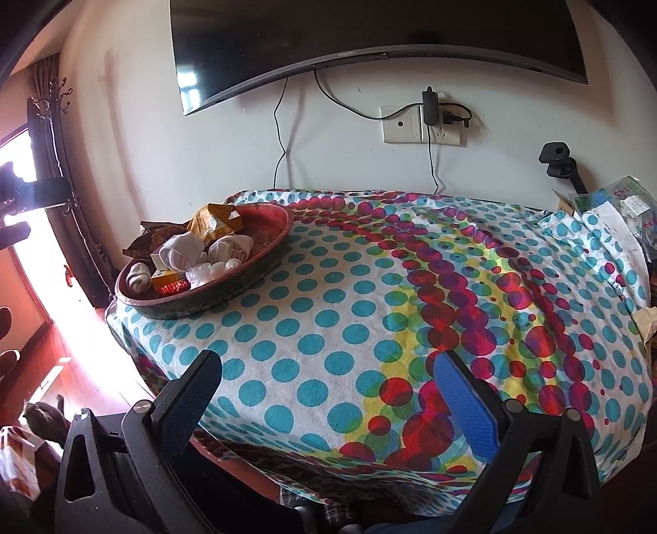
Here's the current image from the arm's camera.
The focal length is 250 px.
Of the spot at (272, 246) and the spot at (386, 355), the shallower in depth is the spot at (386, 355).
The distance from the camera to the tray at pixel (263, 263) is 314 mm.
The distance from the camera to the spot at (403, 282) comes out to 278 mm.
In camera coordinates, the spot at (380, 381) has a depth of 182 mm.
